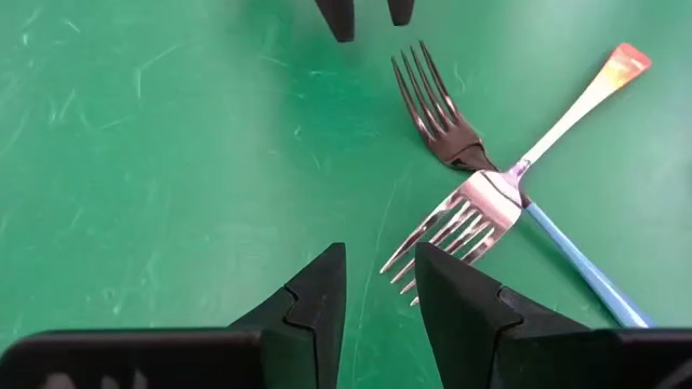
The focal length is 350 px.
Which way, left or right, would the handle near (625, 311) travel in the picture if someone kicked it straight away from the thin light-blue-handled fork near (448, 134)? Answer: Right
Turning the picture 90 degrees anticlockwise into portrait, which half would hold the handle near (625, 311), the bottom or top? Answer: Top
